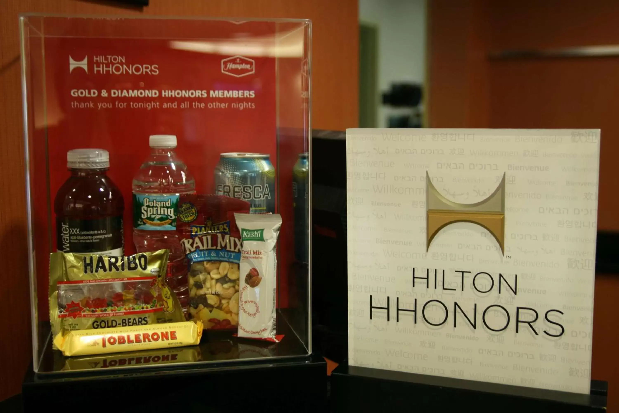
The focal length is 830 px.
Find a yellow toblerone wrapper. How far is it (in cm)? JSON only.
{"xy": [129, 338], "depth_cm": 87.6}
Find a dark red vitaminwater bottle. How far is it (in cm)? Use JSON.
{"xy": [88, 207], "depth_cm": 90.9}
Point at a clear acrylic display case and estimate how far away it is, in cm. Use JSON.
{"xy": [193, 108], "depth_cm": 99.0}
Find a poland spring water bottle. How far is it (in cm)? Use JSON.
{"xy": [161, 208], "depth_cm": 92.6}
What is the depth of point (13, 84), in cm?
94.1
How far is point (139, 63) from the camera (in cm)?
96.6
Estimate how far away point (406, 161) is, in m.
0.86
